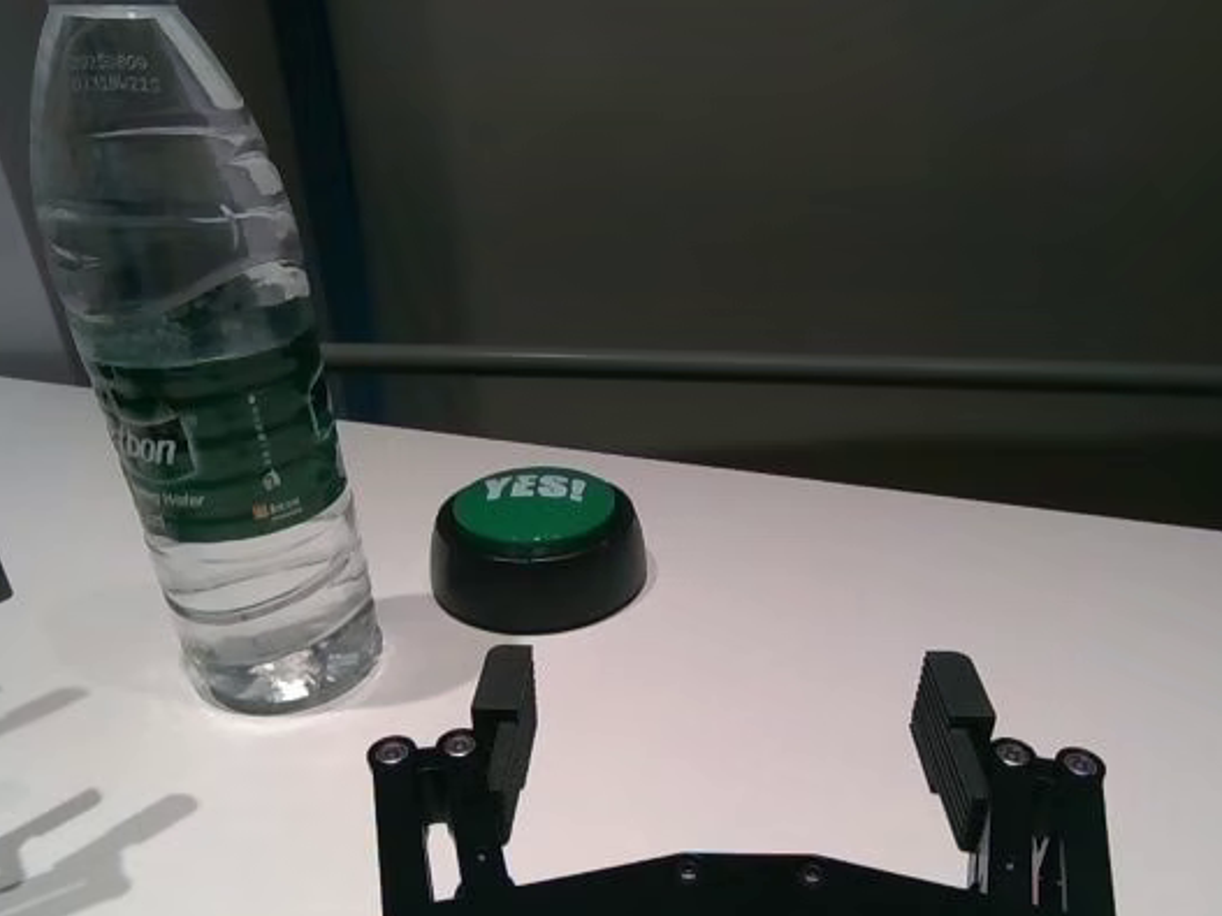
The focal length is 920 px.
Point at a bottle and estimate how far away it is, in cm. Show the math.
Location: (158, 193)
Opposite edges: (91, 373), (314, 317)
Apparent span = √((314 − 91)² + (373 − 317)²) = 230 px
Real span ≈ 5.8 cm
Distance = focal length × real span / apparent span = 920 × 5.8 / 230 = 23.2 cm
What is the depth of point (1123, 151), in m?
0.757
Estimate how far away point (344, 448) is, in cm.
48.9
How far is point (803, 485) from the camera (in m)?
0.446
